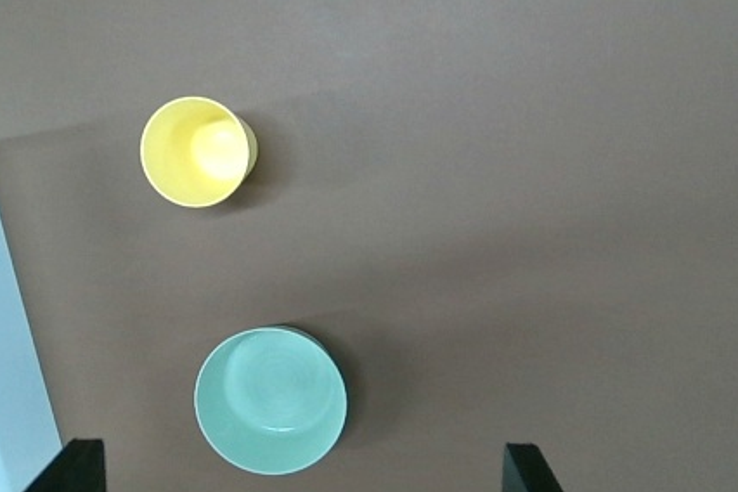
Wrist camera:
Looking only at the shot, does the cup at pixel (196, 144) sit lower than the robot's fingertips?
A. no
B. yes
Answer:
A
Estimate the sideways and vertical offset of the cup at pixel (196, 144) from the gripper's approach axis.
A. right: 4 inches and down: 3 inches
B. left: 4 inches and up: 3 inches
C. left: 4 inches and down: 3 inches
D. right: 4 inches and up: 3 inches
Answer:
B
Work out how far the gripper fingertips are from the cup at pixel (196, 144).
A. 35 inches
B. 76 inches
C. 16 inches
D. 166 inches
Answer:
C
